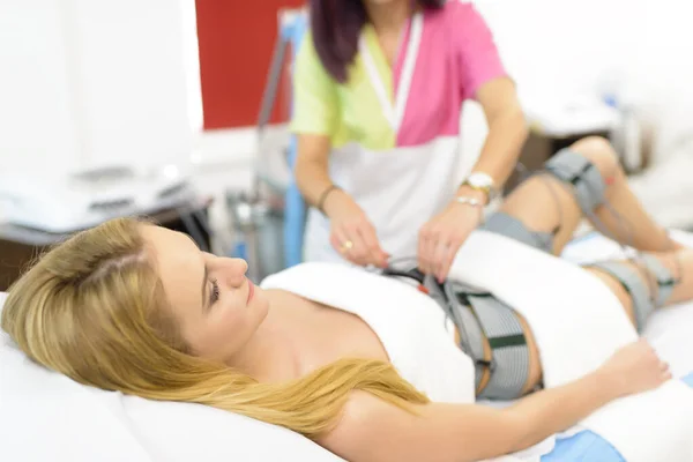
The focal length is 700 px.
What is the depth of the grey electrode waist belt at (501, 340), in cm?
114.9
